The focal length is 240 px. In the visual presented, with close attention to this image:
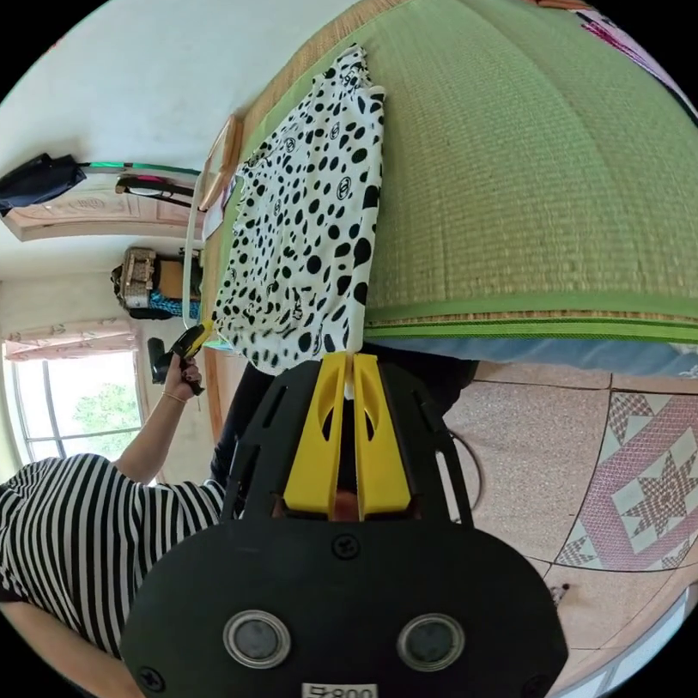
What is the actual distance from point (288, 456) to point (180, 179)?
164.5 cm

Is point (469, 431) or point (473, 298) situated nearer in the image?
point (473, 298)

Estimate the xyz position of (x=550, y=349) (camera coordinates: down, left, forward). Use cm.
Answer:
(-0.2, -17.3, 16.2)

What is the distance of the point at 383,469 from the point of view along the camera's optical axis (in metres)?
0.066

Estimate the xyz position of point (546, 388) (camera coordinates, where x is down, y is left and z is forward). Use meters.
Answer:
(0.106, -0.569, 0.543)

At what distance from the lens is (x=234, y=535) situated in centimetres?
4.2

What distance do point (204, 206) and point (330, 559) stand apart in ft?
4.112

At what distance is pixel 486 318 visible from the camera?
183 mm

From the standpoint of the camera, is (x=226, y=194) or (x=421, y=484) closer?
(x=421, y=484)

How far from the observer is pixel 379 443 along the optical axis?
74 mm

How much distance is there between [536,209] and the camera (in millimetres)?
143

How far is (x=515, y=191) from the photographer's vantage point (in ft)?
0.504

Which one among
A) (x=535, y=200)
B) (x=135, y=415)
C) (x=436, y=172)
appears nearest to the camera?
(x=535, y=200)

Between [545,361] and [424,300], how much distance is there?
135 millimetres

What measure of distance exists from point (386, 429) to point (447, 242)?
0.199 meters

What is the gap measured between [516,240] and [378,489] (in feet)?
0.687

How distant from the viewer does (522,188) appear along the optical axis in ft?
0.487

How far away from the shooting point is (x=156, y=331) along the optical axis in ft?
7.809

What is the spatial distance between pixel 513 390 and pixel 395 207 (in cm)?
64.8

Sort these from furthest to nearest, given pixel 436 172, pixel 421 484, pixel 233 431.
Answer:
pixel 233 431 > pixel 436 172 > pixel 421 484

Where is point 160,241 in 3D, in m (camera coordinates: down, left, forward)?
(-1.017, 1.732, 1.684)

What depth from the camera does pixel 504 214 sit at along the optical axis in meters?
0.164

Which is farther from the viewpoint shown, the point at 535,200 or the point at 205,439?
the point at 205,439
